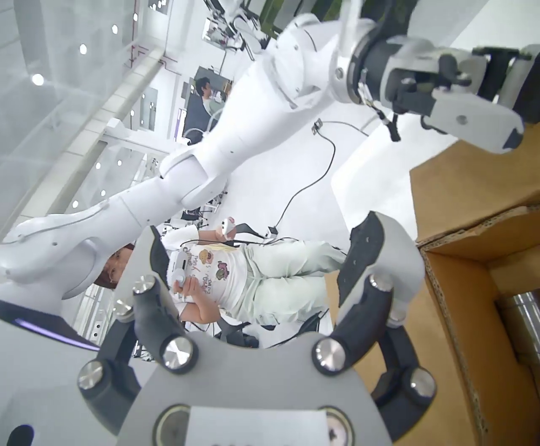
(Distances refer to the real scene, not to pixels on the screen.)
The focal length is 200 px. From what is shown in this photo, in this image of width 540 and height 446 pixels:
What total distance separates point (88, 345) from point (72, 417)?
0.328 ft

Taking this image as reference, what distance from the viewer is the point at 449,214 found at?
17.4 cm

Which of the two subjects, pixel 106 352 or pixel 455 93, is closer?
pixel 106 352

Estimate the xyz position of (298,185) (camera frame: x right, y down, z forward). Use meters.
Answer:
(0.349, -0.306, 1.904)

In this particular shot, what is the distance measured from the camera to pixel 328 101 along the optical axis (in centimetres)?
23.7

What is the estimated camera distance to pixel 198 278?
93.3cm

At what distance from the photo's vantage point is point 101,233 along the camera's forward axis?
34.1 cm

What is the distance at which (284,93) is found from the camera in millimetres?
240

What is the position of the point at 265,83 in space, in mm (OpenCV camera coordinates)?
(5, -161, 236)

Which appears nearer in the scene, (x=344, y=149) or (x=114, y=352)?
(x=114, y=352)

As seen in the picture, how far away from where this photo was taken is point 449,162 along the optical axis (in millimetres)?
174

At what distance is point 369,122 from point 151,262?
160.0cm

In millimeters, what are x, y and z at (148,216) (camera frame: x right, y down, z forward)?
(-203, -3, 363)

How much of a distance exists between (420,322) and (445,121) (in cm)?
16.8

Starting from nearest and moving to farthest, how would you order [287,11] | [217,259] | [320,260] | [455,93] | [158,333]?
[158,333], [455,93], [320,260], [217,259], [287,11]

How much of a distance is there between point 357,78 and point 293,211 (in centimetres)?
169.6

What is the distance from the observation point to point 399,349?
0.072 m

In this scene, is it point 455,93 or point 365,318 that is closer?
point 365,318

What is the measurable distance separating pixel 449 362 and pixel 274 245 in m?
0.818

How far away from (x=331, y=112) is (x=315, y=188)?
71.6cm

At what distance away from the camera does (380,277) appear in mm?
72

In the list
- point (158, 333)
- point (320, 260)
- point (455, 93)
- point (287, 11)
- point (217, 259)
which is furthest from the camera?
point (287, 11)

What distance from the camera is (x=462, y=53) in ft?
0.430
